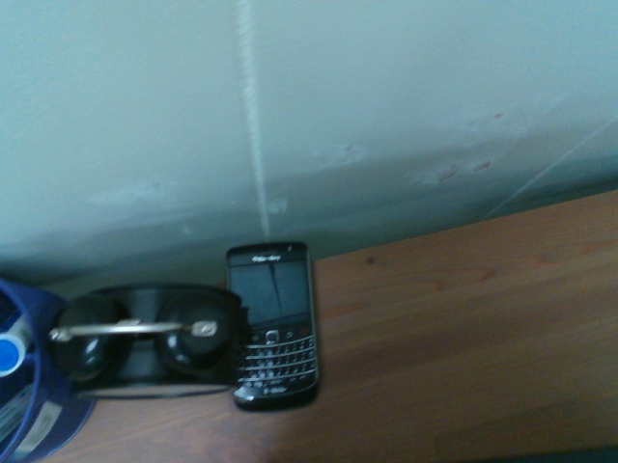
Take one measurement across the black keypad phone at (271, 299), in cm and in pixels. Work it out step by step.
Actual size: about 10.4 cm
Edges: (268, 244), (277, 401)
Size in pixels = sqrt((277 - 268)^2 + (401 - 244)^2) = 157 px
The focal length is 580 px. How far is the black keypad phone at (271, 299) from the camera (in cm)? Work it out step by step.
Depth = focal length * actual size / size in pixels = 580 * 10.4 / 157 = 38.4 cm
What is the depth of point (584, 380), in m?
0.405
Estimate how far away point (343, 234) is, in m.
0.498
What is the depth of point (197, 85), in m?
0.209
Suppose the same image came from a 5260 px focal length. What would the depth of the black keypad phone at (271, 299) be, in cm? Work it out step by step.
Depth = focal length * actual size / size in pixels = 5260 * 10.4 / 157 = 348.4 cm
